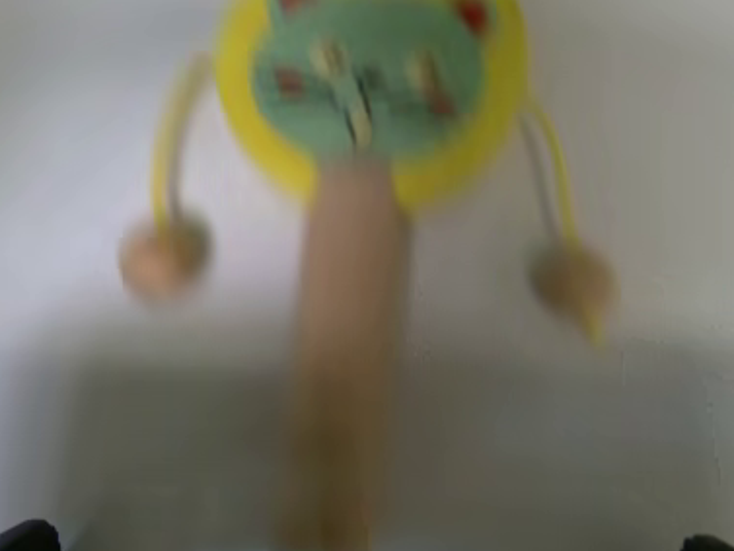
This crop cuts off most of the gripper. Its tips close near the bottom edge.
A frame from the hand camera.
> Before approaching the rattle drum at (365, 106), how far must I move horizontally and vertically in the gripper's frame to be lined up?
Aligning the claw with the rattle drum at (365, 106) in the gripper's own frame takes 0.2 cm left and 5.8 cm up.
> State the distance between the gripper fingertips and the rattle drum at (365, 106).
From the fingertips, the distance to the rattle drum at (365, 106) comes to 7.4 cm.
